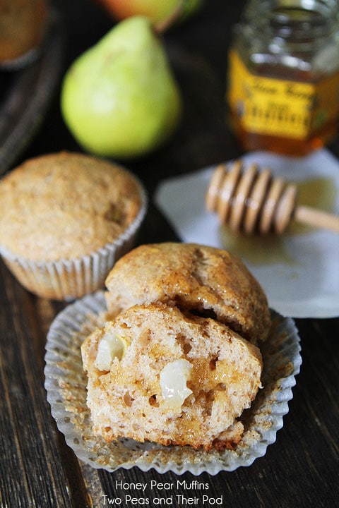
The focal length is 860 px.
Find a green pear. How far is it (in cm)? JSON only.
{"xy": [121, 92], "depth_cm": 47.0}
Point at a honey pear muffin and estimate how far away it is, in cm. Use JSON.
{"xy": [170, 378], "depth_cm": 33.5}
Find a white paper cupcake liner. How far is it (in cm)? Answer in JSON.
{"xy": [155, 454], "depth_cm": 34.4}
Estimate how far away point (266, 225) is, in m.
0.451
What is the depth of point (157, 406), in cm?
33.8
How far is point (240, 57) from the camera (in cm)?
50.0
